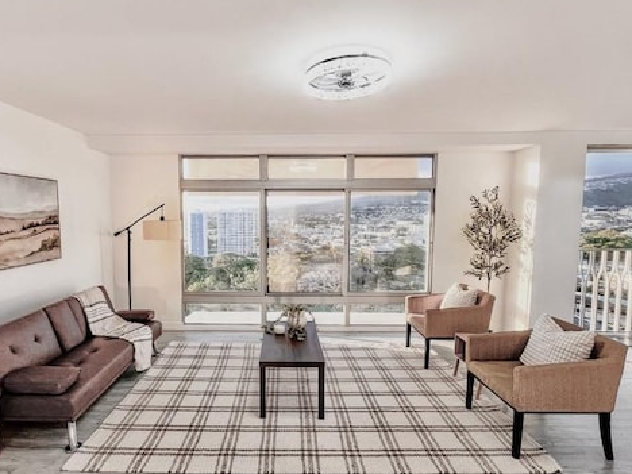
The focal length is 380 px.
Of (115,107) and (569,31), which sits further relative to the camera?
(115,107)

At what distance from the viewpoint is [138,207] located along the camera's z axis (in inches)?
200

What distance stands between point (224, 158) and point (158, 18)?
10.5 feet

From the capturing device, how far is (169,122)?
3905mm

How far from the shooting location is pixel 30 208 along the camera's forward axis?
3318 millimetres

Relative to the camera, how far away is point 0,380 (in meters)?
2.36

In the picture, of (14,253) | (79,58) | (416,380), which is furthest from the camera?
(416,380)

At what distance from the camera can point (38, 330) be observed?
115 inches

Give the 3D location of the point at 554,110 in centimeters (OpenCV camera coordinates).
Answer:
(223, -120, 395)

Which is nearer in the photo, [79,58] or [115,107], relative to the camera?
[79,58]

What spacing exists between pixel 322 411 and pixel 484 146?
3596mm

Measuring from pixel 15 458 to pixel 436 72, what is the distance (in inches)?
156

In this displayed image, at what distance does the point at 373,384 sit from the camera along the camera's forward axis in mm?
3652

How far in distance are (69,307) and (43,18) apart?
260 cm

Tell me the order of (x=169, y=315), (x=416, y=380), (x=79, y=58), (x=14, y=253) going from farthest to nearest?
(x=169, y=315)
(x=416, y=380)
(x=14, y=253)
(x=79, y=58)

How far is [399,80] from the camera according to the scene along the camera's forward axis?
3032mm

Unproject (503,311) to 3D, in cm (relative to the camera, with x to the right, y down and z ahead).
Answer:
(252, 103, 551)

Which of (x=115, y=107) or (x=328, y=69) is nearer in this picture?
(x=328, y=69)

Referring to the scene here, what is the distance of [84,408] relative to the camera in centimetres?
251

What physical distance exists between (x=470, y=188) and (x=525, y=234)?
90 centimetres

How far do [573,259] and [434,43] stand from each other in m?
3.55

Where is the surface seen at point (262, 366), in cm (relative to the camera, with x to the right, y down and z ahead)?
(-43, 102, 291)

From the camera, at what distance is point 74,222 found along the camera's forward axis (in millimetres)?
4160
